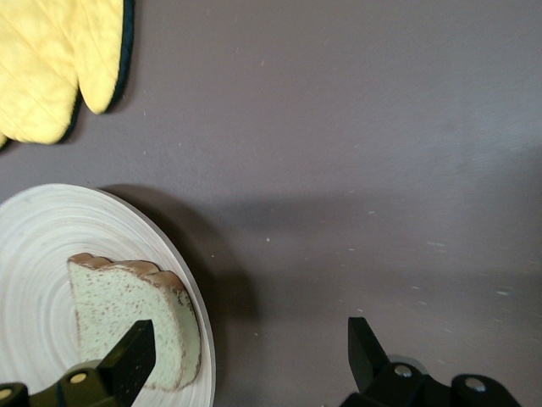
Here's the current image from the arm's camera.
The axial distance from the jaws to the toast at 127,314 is 117 millimetres.
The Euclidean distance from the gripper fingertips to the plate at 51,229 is 264 millimetres.
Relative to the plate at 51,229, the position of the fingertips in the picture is lower.
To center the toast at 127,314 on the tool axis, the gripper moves 115 millimetres to the left and 50 millimetres down.
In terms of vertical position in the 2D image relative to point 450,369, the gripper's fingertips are further up.
